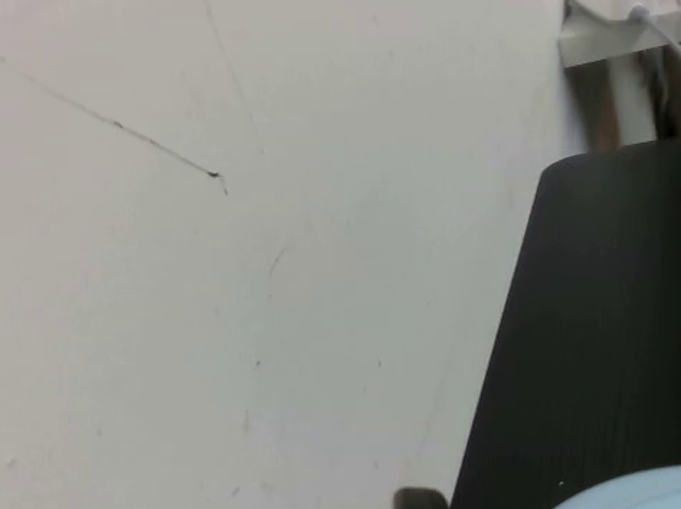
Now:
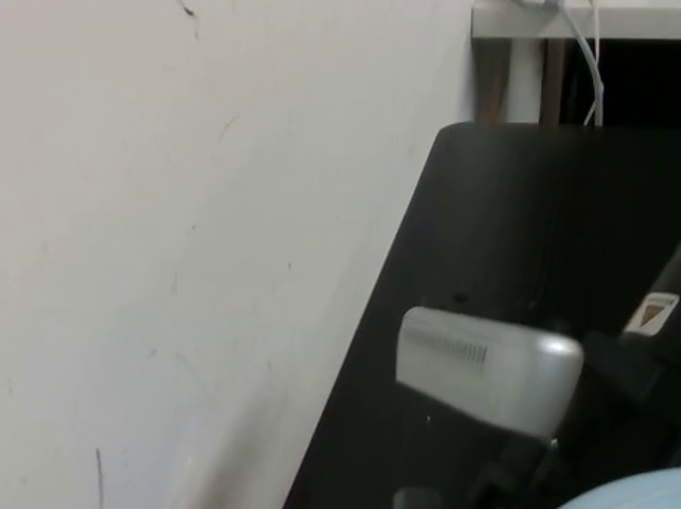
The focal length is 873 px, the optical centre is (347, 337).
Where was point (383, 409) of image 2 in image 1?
[515, 477]
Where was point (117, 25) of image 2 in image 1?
[138, 214]
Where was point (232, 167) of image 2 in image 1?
[291, 294]
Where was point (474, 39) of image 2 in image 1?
[567, 69]
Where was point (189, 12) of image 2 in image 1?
[213, 174]
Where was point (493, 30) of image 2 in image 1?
[584, 56]
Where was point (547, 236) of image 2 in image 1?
[666, 262]
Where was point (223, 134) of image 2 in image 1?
[275, 268]
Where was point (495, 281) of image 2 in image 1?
[616, 321]
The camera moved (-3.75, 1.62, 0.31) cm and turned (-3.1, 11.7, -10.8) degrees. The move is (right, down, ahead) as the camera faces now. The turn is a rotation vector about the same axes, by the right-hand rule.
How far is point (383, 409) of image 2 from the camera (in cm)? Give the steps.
In image 1: (515, 477)
Lens distortion: small
Without the rotation = (515, 477) rotated by (3.1, -11.7, 10.8) degrees = (311, 439)
Disparity in x = 311 − 383 = -72 px
Pixels from centre = 311 − 347 = -36 px
Depth = (focal length × move right − pixels from centre × move ahead) / disparity = (873 × (-3.75) − (-36) × 0.31) / (-72) = (-3273.75 − (-11.16)) / (-72) = -3262.59 / (-72) = 45.3 cm
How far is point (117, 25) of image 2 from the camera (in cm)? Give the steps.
In image 1: (138, 214)
Lens distortion: small
Without the rotation = (138, 214) rotated by (3.1, -11.7, 10.8) degrees = (-31, 97)
Disparity in x = -31 − 117 = -148 px
Pixels from centre = -31 − 347 = -378 px
Depth = (focal length × move right − pixels from centre × move ahead) / disparity = (873 × (-3.75) − (-378) × 0.31) / (-148) = (-3273.75 − (-117.18)) / (-148) = -3156.57 / (-148) = 21.3 cm
